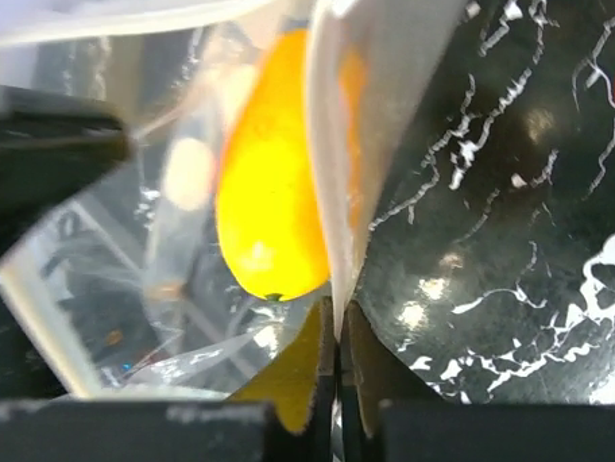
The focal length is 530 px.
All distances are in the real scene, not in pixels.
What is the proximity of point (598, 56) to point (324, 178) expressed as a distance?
0.154 metres

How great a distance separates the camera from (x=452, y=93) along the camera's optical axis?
27.6 cm

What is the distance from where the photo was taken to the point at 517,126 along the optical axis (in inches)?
10.09

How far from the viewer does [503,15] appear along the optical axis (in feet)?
0.839

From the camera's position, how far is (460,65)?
27.2 cm

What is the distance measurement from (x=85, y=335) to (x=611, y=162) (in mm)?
402

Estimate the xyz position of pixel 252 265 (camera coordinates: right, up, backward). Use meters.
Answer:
(-0.017, -0.011, -0.173)

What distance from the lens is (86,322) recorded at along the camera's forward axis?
1.481 feet

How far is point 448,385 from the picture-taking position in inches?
11.53

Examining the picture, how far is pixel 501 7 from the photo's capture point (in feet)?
0.840

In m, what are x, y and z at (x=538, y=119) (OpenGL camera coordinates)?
(0.112, 0.054, -0.250)

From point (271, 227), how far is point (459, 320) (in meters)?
0.159

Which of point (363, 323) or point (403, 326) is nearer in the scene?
point (363, 323)

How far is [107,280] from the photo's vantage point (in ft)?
1.549

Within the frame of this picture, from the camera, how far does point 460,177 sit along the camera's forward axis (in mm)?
278

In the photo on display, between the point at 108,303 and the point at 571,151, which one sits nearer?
the point at 571,151

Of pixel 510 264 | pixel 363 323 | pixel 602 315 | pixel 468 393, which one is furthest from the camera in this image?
pixel 468 393

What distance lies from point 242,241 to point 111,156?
4.7 cm

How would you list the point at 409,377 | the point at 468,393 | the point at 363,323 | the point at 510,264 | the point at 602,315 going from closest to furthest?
the point at 409,377 < the point at 363,323 < the point at 602,315 < the point at 510,264 < the point at 468,393

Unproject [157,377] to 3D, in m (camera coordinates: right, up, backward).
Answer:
(-0.129, -0.126, -0.459)

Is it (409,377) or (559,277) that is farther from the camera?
(559,277)

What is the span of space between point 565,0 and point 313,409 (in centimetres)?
24.1

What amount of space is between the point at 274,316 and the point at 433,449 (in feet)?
1.121
